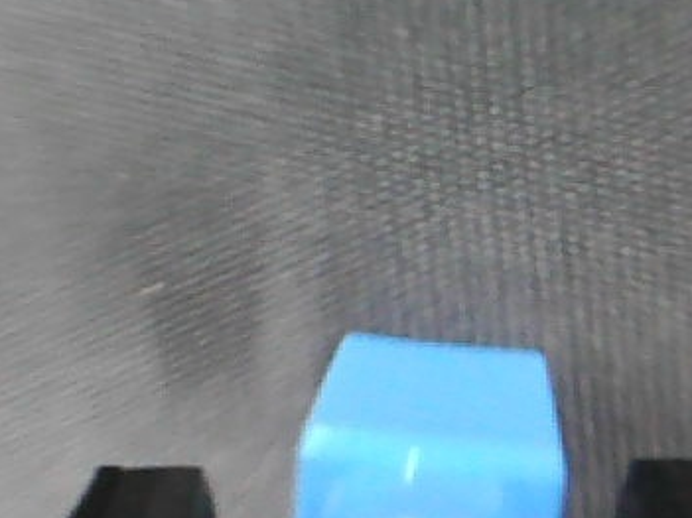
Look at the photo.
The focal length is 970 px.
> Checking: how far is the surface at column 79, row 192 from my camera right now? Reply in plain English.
In this image, the depth of the surface at column 79, row 192 is roughly 149 mm.
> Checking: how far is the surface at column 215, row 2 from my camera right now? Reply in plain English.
In this image, the depth of the surface at column 215, row 2 is roughly 138 mm.
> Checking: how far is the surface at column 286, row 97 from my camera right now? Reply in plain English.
In this image, the depth of the surface at column 286, row 97 is roughly 140 mm.
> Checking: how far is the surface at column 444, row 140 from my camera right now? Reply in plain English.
In this image, the depth of the surface at column 444, row 140 is roughly 137 mm.
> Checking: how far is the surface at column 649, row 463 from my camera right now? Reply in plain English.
In this image, the depth of the surface at column 649, row 463 is roughly 113 mm.
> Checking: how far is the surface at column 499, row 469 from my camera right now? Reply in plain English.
In this image, the depth of the surface at column 499, row 469 is roughly 104 mm.
